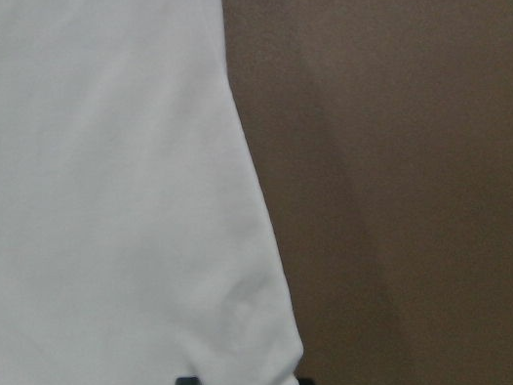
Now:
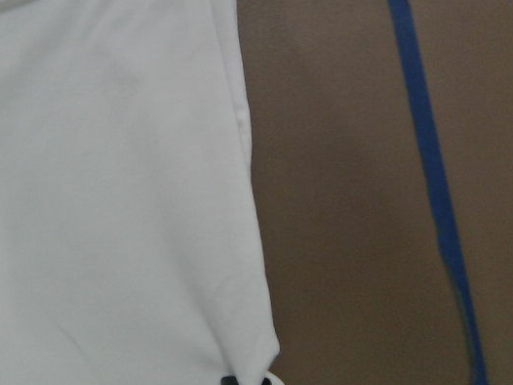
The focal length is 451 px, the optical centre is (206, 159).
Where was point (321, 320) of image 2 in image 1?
out of view
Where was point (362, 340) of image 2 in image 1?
out of view
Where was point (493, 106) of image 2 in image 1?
out of view
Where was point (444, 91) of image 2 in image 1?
out of view
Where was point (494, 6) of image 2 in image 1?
out of view
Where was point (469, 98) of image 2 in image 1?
out of view
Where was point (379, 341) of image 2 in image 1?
out of view
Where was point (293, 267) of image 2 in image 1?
out of view
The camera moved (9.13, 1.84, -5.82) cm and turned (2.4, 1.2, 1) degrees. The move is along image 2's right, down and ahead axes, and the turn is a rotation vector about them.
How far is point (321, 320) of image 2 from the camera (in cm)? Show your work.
Match in image 1: out of view, so can't triangulate
Depth by eye ≈ 21.3 cm
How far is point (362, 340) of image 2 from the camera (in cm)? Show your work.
Match in image 1: out of view, so can't triangulate
Depth by eye ≈ 21.1 cm
